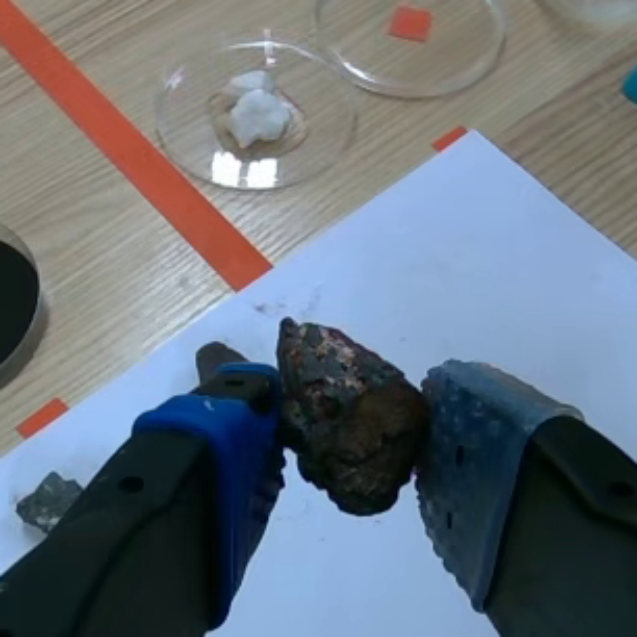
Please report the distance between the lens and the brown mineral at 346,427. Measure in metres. 0.13 metres.
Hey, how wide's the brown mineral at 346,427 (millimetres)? 26 millimetres.
